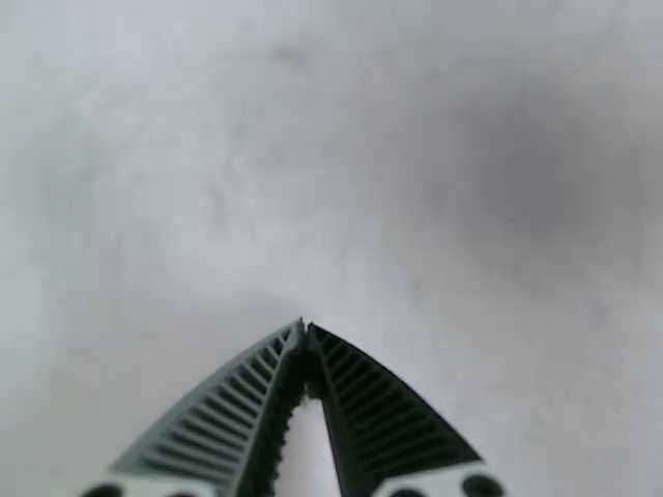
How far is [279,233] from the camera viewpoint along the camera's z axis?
14.5 centimetres

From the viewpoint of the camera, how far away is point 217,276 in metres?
0.14

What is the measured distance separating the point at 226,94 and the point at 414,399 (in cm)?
11.5

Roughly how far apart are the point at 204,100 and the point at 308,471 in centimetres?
12.0

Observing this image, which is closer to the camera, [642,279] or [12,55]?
[642,279]

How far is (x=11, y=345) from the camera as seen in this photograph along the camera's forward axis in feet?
0.48

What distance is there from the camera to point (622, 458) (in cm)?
12.2

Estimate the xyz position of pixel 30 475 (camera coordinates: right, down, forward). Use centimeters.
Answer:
(-9.0, 6.7, 13.9)

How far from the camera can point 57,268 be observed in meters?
0.15

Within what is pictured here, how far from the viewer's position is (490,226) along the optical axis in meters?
0.14

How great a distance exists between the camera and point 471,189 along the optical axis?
0.462 ft

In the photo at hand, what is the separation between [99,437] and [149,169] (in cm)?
8.4

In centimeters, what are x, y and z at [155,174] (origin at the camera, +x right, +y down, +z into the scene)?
(-5.8, -2.5, 15.3)

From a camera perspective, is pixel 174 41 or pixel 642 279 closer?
pixel 642 279

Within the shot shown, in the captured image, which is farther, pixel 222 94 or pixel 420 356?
pixel 222 94

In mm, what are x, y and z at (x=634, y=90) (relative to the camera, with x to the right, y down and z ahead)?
(91, -48, 141)

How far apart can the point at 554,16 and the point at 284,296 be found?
123 mm

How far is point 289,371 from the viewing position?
11.0cm

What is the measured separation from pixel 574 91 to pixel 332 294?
3.79 inches

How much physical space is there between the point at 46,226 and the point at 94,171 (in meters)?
0.02

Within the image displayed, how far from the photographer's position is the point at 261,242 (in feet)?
0.48
